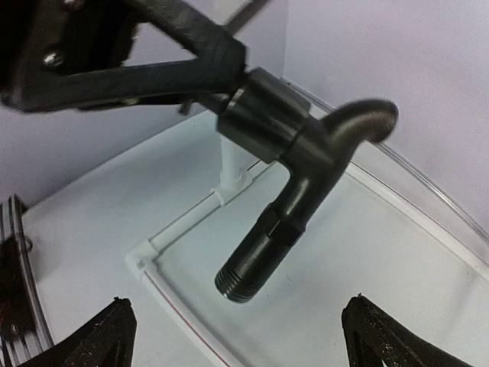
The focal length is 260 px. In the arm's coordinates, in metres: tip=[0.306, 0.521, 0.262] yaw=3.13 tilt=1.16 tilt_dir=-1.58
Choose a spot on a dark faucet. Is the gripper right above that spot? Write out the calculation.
Dark faucet: at (267, 118)
Going straight down, the gripper lands at: (243, 352)
Error right in the picture ≈ 0.008 m
Error up in the picture ≈ 0.047 m
Picture right, in the arm's axes = (cos(yaw), sin(yaw)) = (cos(3.13), sin(3.13)) = (-1.000, 0.012)
Picture up, in the arm's axes = (-sin(yaw), cos(yaw)) = (-0.012, -1.000)
Move = error right * picture right + error up * picture up = 0.008 * (-1.000, 0.012) + 0.047 * (-0.012, -1.000) = (-0.009, -0.047) m
Target = tip + move = (0.306, 0.521) + (-0.009, -0.047) = (0.297, 0.474) m
Length of the move = sqrt((-0.009)^2 + (-0.047)^2) = 0.048 m
Lined up (within 0.02 m)? 0.048 >= 0.02, so no
